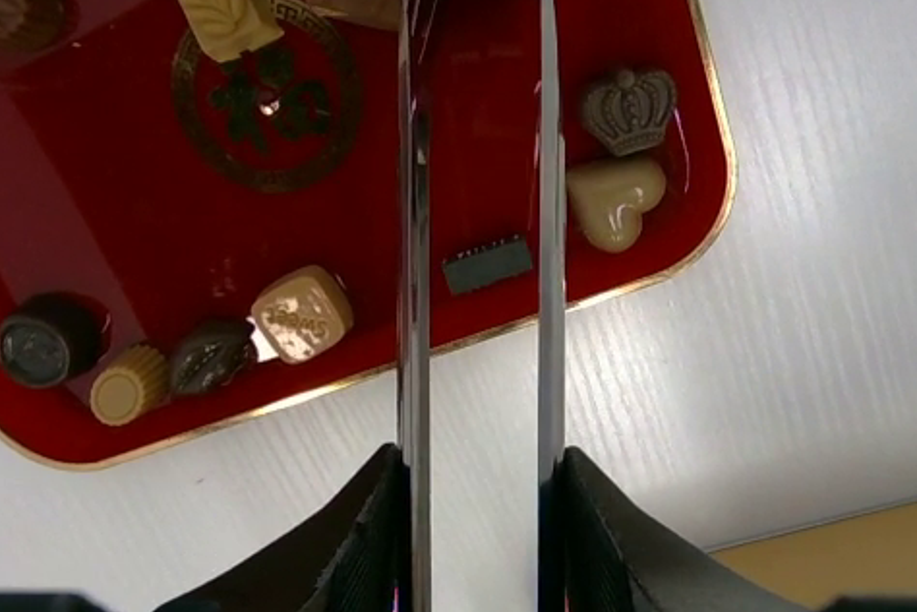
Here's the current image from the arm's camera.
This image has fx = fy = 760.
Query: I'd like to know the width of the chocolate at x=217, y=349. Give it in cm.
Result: 2.4 centimetres.
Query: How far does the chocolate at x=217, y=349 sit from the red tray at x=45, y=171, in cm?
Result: 7.4 centimetres.
